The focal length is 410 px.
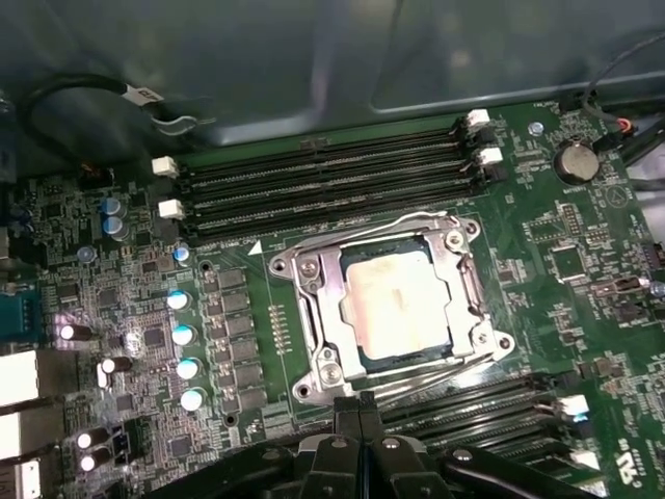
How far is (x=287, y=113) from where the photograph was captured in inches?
7.59

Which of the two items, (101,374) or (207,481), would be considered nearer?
(207,481)

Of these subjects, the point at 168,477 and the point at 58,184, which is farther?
the point at 58,184

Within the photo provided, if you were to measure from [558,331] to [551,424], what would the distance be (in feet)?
0.141

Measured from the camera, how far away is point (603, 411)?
0.187 m

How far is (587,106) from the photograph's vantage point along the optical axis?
0.683 ft

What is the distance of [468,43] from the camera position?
166 millimetres

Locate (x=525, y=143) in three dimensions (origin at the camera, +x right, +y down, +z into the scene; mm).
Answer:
(102, -58, 216)

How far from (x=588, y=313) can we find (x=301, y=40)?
17.9 centimetres

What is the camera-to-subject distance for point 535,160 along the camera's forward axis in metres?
0.214

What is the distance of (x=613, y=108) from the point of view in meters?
0.243

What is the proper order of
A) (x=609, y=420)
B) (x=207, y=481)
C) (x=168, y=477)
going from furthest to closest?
(x=609, y=420) > (x=168, y=477) > (x=207, y=481)

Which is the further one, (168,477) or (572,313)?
(572,313)

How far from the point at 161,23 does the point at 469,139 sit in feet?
0.454

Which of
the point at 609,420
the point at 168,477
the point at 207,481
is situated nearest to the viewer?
the point at 207,481

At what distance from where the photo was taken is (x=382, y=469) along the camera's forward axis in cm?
9.7

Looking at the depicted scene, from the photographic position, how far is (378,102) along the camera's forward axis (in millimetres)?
195

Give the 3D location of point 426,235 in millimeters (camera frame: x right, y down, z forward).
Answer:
(45, -9, 192)

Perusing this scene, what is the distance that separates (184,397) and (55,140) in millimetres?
111

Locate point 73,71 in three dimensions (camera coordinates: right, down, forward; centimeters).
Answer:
(-8.6, -6.1, 13.7)

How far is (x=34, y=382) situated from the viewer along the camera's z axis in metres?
0.141

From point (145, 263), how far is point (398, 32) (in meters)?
0.140

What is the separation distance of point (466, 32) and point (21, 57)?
154 mm
